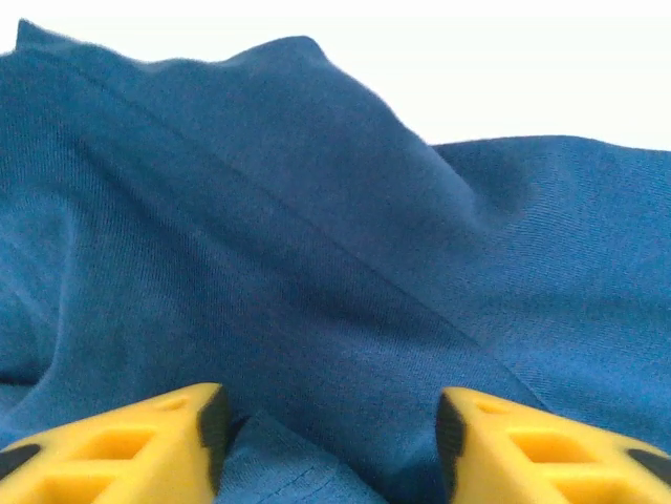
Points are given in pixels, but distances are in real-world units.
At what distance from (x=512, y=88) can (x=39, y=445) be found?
0.141m

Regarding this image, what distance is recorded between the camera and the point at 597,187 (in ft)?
0.376

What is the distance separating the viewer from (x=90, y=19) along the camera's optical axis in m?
0.124

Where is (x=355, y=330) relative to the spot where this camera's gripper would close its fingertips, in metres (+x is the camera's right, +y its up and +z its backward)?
(0.006, 0.015, -0.016)

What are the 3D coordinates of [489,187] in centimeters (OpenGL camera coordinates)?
(4.6, 1.9, -11.7)

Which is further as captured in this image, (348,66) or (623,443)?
(348,66)

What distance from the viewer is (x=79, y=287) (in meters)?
0.104

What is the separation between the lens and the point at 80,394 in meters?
0.109

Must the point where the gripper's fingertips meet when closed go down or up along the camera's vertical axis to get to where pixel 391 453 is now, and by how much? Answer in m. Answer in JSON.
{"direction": "down", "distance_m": 0.018}

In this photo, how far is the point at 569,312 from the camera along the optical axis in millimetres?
117

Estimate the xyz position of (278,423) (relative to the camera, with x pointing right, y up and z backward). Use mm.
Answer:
(-14, -45, -111)

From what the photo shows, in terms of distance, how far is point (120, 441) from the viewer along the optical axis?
0.072m

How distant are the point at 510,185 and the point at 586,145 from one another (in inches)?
0.94

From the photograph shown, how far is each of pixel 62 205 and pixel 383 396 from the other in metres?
0.096

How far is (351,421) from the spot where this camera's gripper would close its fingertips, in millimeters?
18

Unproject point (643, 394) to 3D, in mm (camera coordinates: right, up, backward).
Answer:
(90, -40, -117)

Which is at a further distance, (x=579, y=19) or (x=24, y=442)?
(x=579, y=19)

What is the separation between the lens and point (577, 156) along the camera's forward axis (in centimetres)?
11.4

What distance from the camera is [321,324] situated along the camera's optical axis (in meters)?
0.110

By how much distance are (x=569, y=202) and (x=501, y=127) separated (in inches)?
1.19

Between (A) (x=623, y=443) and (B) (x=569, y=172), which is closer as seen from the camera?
(A) (x=623, y=443)

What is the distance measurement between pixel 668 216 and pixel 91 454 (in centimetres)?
14.9

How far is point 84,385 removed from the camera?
109 millimetres

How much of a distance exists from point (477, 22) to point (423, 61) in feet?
0.063

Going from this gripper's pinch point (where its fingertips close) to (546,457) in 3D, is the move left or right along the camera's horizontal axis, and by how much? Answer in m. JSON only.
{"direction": "right", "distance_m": 0.038}
